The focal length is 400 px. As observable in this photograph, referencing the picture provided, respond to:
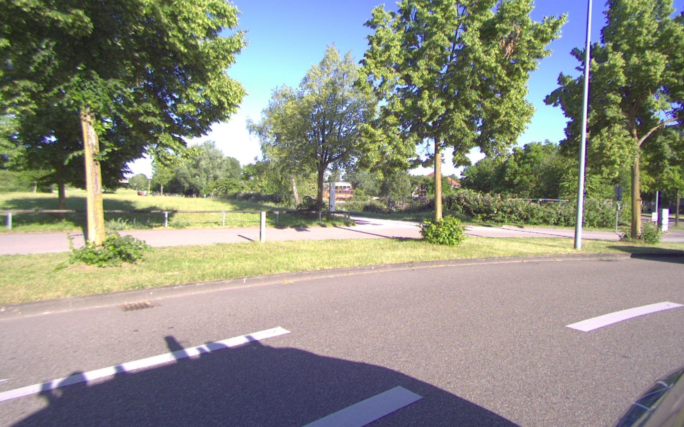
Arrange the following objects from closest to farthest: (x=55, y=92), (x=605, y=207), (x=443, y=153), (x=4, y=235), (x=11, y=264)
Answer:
(x=11, y=264)
(x=55, y=92)
(x=4, y=235)
(x=443, y=153)
(x=605, y=207)

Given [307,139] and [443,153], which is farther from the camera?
[307,139]

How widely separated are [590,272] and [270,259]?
287 inches

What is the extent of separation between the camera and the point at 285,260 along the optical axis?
8982 millimetres

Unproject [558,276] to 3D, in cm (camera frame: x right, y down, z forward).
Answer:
(450, 126, 867)

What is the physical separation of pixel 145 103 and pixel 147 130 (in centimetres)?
144

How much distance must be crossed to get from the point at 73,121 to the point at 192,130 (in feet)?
16.3

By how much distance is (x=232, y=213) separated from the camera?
64.2 ft

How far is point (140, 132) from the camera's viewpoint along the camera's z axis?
31.2ft

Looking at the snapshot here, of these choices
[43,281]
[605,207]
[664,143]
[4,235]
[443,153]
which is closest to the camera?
[43,281]

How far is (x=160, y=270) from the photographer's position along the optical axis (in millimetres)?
7318

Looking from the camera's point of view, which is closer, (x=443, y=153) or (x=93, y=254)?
(x=93, y=254)

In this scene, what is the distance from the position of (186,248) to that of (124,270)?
11.1 ft

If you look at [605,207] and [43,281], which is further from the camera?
[605,207]

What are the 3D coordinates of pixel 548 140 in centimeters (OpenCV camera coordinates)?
(3172, -1084, 6333)

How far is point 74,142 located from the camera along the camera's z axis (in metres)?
15.5

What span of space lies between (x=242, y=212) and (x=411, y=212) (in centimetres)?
1258

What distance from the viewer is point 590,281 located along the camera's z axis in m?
8.19

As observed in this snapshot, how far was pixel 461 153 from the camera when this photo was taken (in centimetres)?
1502

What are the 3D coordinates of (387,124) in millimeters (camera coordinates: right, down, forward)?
(1381, -2649, 12464)

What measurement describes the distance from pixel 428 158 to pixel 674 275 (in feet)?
25.5

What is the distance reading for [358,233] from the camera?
1579 centimetres

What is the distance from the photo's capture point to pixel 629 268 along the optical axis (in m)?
10.3
